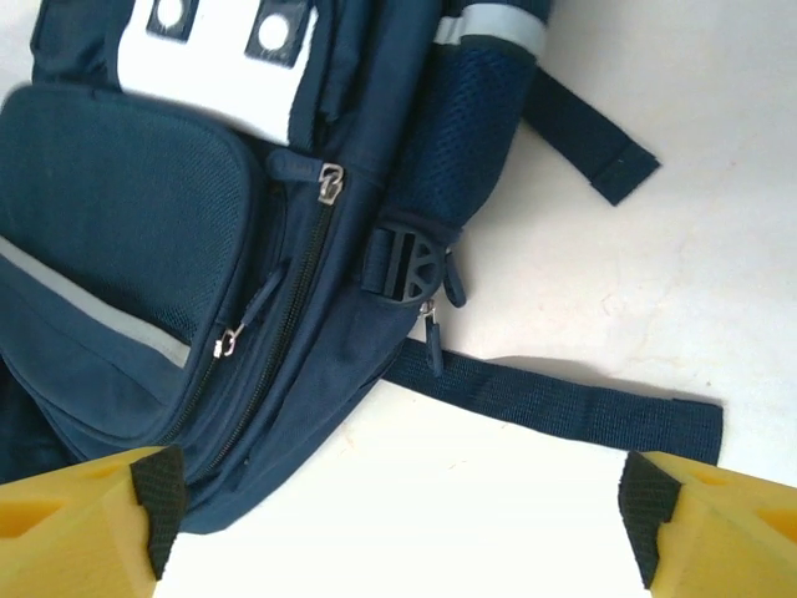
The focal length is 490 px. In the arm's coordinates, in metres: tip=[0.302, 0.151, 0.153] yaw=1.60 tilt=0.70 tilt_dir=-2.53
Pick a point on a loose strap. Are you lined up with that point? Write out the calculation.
Loose strap: at (561, 405)
Where the gripper would land, going straight down: (530, 405)
Gap right in the picture ≈ 0.013 m
Gap up in the picture ≈ 0.001 m
Picture right, in the arm's axes = (cos(yaw), sin(yaw)) = (cos(1.60), sin(1.60)) = (-0.029, 1.000)
Picture up, in the arm's axes = (-sin(yaw), cos(yaw)) = (-1.000, -0.029)
Move = gap right × picture right + gap up × picture up = 0.013 × (-0.029, 1.000) + 0.001 × (-1.000, -0.029) = (-0.001, 0.013) m
Goal = tip + move = (0.302, 0.151) + (-0.001, 0.013) = (0.301, 0.164) m
Distance to move = √((-0.001)² + 0.013²) = 0.013 m
Lined up (within 0.02 m)? 0.013 < 0.02, so yes
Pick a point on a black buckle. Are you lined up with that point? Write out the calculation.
Black buckle: at (405, 262)
Where the gripper would land, going straight down: (530, 405)
Gap right in the picture ≈ -0.037 m
Gap up in the picture ≈ 0.058 m
Picture right, in the arm's axes = (cos(yaw), sin(yaw)) = (cos(1.60), sin(1.60)) = (-0.029, 1.000)
Picture up, in the arm's axes = (-sin(yaw), cos(yaw)) = (-1.000, -0.029)
Move = gap right × picture right + gap up × picture up = -0.037 × (-0.029, 1.000) + 0.058 × (-1.000, -0.029) = (-0.057, -0.039) m
Goal = tip + move = (0.302, 0.151) + (-0.057, -0.039) = (0.245, 0.112) m
Distance to move = √((-0.057)² + (-0.039)²) = 0.069 m
Lined up (within 0.02 m)? 0.069 ≥ 0.02, so no
